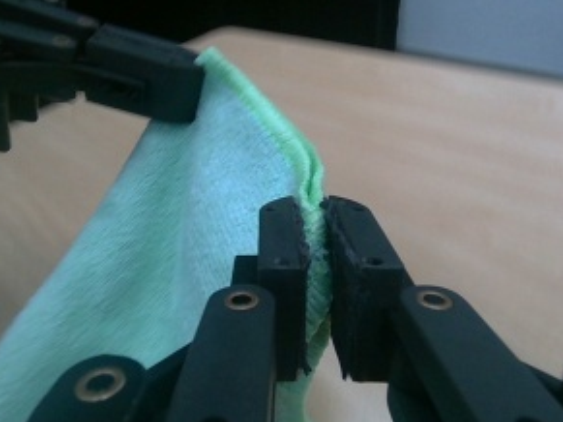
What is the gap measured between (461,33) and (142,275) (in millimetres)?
1785

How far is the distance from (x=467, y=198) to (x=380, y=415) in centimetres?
15.6

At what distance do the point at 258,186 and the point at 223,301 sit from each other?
4.8cm

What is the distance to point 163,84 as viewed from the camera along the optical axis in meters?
0.148

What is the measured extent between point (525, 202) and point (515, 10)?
1.500 metres

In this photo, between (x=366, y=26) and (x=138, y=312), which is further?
(x=366, y=26)

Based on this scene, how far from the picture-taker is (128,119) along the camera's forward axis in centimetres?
43.4

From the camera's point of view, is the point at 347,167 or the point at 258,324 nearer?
the point at 258,324

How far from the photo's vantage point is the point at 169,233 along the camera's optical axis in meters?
0.132

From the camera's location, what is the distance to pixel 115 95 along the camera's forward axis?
0.487ft

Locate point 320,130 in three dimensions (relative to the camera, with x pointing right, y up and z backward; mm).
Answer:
(33, 69, -362)

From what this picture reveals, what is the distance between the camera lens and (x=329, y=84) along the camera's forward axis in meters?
0.432

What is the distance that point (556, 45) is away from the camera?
55.52 inches

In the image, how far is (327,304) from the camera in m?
0.089

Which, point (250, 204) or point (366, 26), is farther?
point (366, 26)

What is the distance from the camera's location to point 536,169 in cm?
28.6

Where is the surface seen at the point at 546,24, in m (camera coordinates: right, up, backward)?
(0.881, 0.621, -1.394)

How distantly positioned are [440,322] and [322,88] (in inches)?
15.35

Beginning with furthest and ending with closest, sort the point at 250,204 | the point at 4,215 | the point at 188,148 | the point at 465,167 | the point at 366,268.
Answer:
the point at 4,215 → the point at 465,167 → the point at 188,148 → the point at 250,204 → the point at 366,268

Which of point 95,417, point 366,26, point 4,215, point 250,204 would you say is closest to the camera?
point 95,417

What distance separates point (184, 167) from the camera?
0.136 metres

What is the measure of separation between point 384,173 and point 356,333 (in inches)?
9.56

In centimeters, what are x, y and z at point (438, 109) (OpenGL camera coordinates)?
(13.5, 8.8, -36.4)
